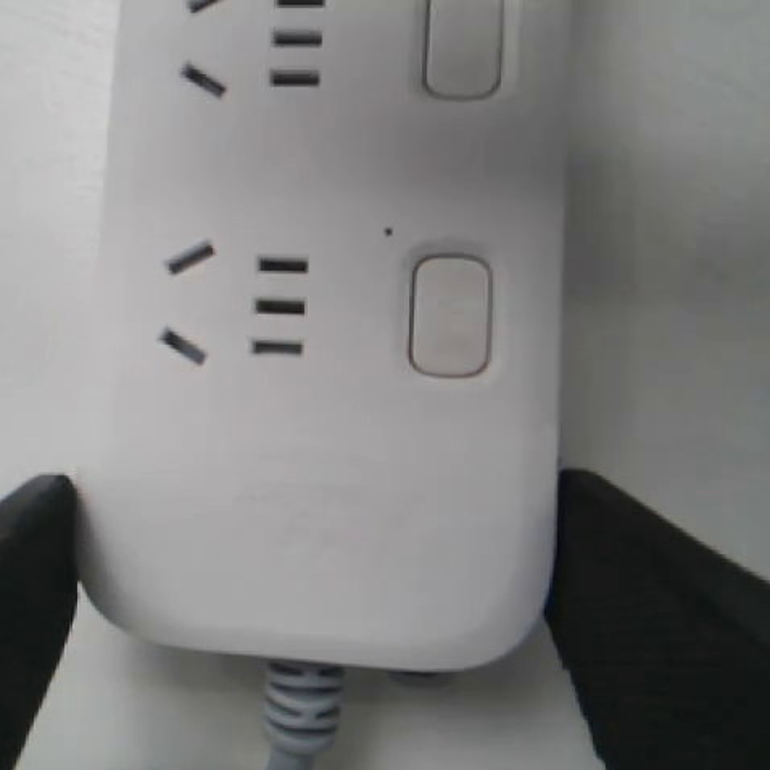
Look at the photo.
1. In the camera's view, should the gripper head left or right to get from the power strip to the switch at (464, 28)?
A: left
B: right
B: right
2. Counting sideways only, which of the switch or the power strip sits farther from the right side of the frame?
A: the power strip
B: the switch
A: the power strip
